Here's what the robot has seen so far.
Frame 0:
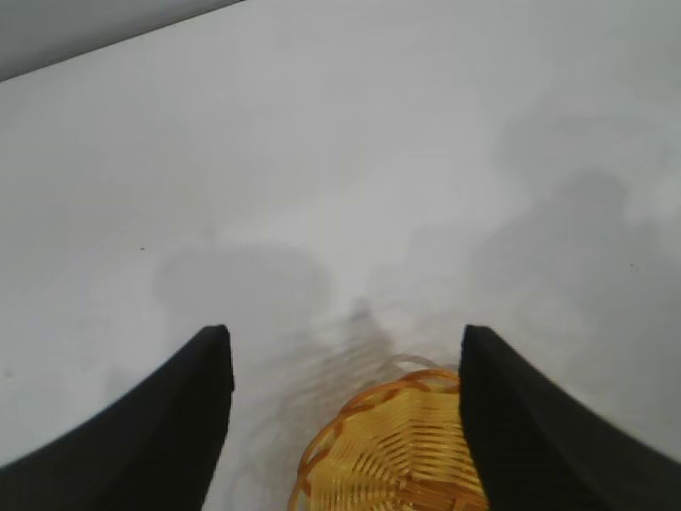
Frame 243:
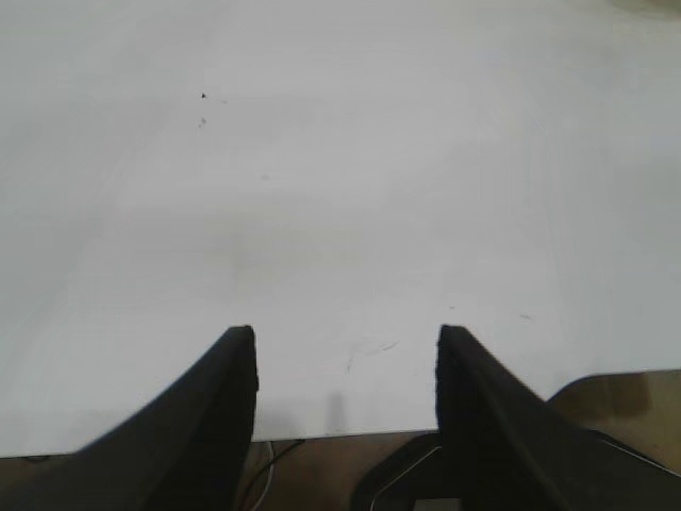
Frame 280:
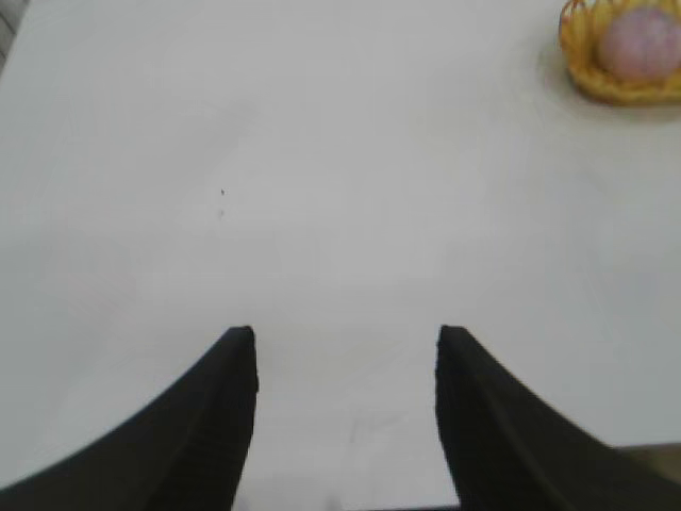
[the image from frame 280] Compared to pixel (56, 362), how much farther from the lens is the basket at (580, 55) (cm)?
13.4
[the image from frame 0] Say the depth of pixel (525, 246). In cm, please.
24.8
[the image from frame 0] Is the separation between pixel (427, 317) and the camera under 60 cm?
yes
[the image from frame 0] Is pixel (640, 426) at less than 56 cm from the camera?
yes
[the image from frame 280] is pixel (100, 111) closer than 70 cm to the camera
yes
